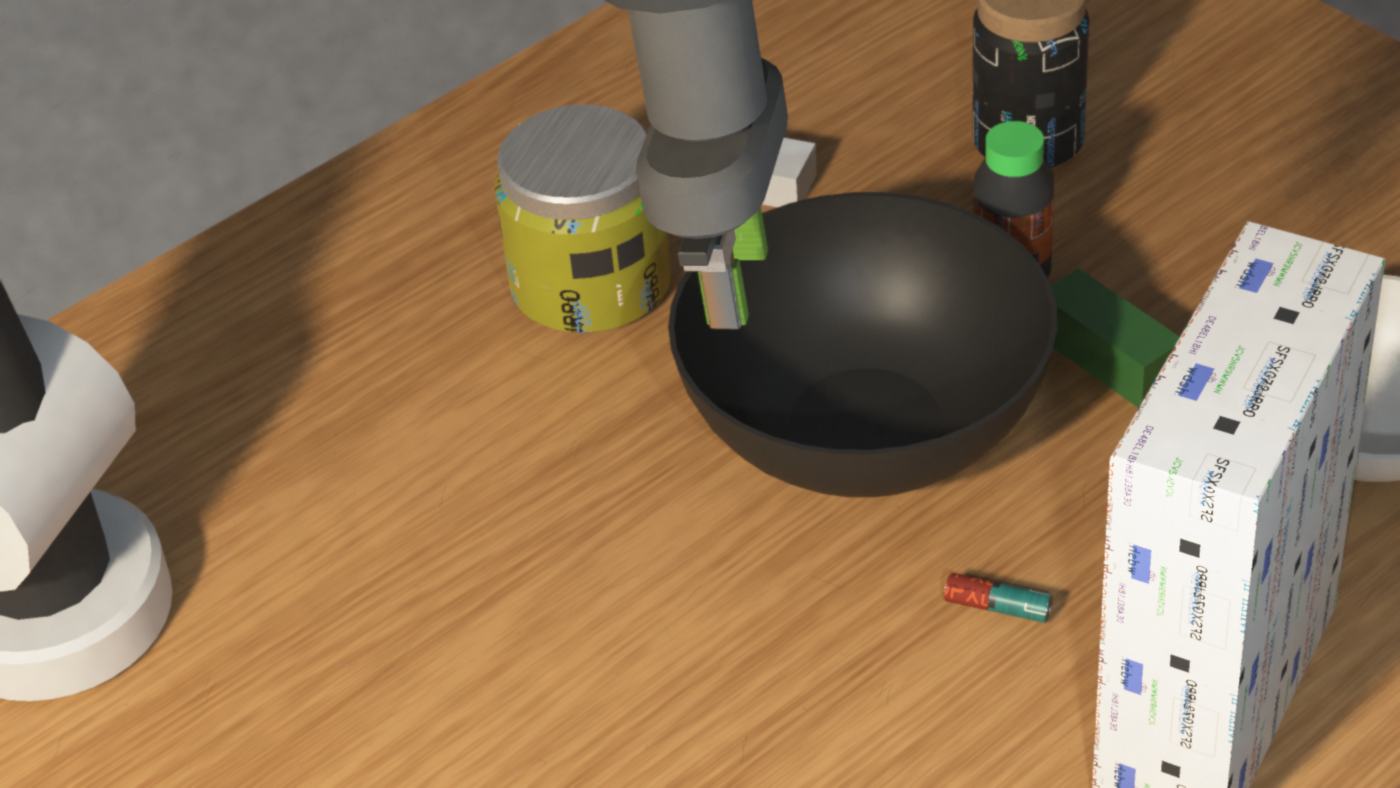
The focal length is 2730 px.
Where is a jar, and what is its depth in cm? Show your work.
Pixel: (579, 220)
Edges: (565, 106), (599, 331)
Size in pixels = √((599 - 565)² + (331 - 106)²) = 228 px
Physical size ≈ 12.1 cm
Depth = focal length · physical size / size in pixels = 2730 · 12.1 / 228 = 144.9 cm
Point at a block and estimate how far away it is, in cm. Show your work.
Pixel: (1109, 336)
Edges: (1081, 367), (1125, 301)
Size in pixels = √((1125 - 1081)² + (367 - 301)²) = 79 px
Physical size ≈ 4.1 cm
Depth = focal length · physical size / size in pixels = 2730 · 4.1 / 79 = 141.7 cm
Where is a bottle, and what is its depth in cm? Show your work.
Pixel: (1018, 188)
Edges: (974, 199), (1053, 199)
Size in pixels = 1053 - 974 = 79 px
Physical size ≈ 4.1 cm
Depth = focal length · physical size / size in pixels = 2730 · 4.1 / 79 = 141.7 cm
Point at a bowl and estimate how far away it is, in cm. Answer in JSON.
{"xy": [871, 344], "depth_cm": 143.7}
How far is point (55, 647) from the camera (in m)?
1.28
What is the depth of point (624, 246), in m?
1.43
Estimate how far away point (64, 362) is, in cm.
125.7
